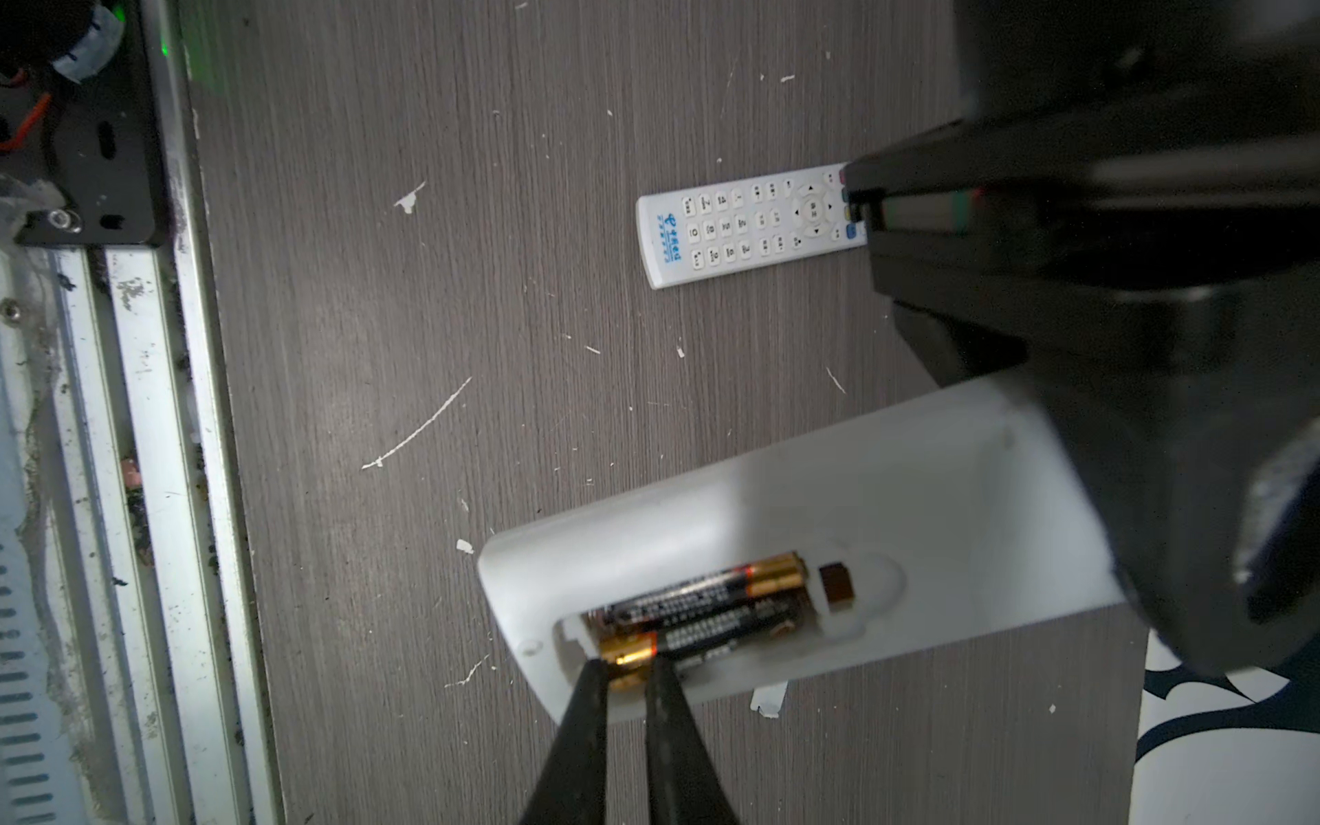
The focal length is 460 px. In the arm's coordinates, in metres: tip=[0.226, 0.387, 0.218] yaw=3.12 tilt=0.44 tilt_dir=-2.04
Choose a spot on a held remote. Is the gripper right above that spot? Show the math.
Held remote: pixel (823, 493)
Where the gripper would land: (622, 672)
Error right in the image ≈ 0.034 m
Error up in the image ≈ 0.038 m
Image right, in the arm's axes = (cos(yaw), sin(yaw)) = (cos(3.12), sin(3.12)) = (-1.000, 0.022)
Image up, in the arm's axes = (-sin(yaw), cos(yaw)) = (-0.022, -1.000)
Move = error right * image right + error up * image up = 0.034 * (-1.000, 0.022) + 0.038 * (-0.022, -1.000) = (-0.035, -0.037) m
Goal = tip + move = (0.226, 0.387) + (-0.035, -0.037) = (0.191, 0.350) m
Length of the move = sqrt((-0.035)^2 + (-0.037)^2) = 0.051 m
Lined up (within 0.02 m)? 0.051 >= 0.02, so no
